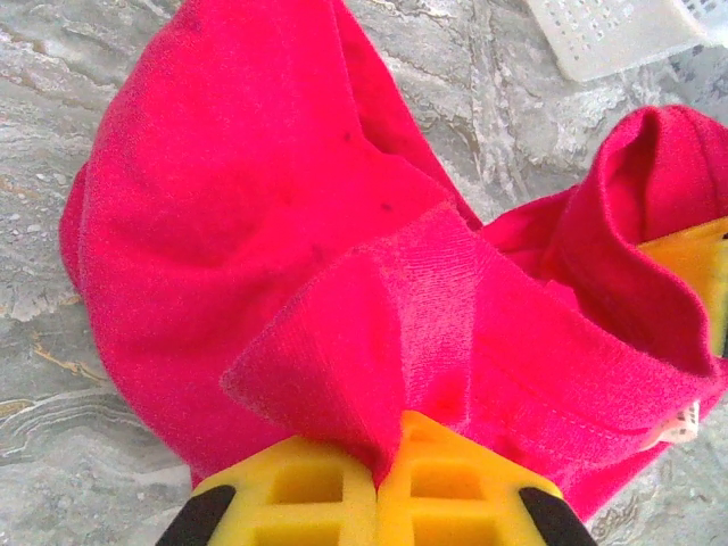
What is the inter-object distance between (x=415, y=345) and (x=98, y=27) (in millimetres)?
228

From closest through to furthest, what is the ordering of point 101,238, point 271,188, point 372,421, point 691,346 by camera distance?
point 372,421 < point 691,346 < point 101,238 < point 271,188

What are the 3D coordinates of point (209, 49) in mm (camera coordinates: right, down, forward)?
(-60, -84, 165)

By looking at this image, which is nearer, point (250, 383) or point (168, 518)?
point (250, 383)

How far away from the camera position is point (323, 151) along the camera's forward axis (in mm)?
197

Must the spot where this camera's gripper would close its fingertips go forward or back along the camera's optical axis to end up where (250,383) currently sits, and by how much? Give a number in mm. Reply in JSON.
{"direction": "back", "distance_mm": 19}

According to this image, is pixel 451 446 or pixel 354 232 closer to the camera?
pixel 451 446

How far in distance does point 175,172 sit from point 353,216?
2.80 inches

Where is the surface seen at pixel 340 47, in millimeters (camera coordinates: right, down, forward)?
(-13, -105, 206)

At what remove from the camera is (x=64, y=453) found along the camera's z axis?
6.27 inches

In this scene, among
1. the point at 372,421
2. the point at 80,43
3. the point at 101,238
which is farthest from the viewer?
the point at 80,43

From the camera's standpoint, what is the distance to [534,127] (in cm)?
35.5

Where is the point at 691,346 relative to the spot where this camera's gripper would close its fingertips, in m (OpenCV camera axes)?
(0.088, -0.015, 0.030)

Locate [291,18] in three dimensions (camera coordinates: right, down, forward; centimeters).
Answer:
(-3.3, -11.0, 19.1)

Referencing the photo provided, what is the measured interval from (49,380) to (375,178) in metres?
0.153

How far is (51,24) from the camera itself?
0.200 metres

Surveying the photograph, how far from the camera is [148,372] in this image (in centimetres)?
15.3

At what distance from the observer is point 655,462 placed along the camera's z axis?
31.3cm

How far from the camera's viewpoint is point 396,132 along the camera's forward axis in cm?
22.8

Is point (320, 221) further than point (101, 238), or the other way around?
point (320, 221)

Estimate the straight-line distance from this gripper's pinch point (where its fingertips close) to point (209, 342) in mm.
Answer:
89

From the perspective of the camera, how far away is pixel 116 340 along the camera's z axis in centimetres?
15.1

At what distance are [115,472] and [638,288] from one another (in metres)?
0.191

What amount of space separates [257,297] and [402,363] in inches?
3.88

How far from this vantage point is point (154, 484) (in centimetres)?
16.9

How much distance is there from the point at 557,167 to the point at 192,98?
0.950 feet

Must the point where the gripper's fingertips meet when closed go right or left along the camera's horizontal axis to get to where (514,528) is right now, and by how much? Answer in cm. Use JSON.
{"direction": "right", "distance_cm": 1.6}
